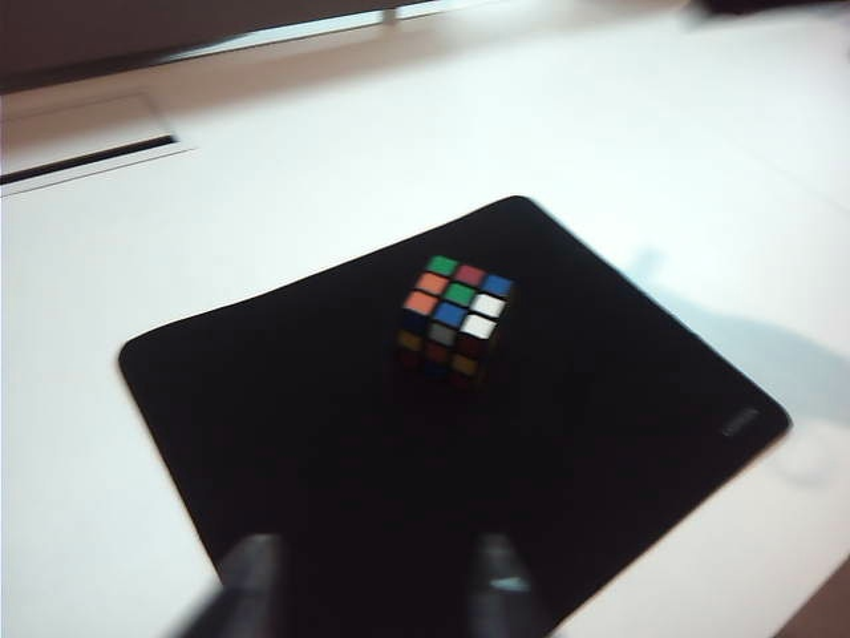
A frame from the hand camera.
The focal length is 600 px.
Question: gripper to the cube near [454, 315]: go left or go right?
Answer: From the hand's current position, the cube near [454, 315] is to the right.

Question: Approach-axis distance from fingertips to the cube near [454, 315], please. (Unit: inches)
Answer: The approach-axis offset between the TCP and the cube near [454, 315] is 10.2 inches.

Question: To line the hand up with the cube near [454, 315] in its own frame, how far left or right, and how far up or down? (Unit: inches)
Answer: In the gripper frame, pointing the fingers straight at the cube near [454, 315] calls for a shift of 0.7 inches right and 3.8 inches down.

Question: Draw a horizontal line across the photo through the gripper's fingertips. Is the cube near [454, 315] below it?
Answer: No.

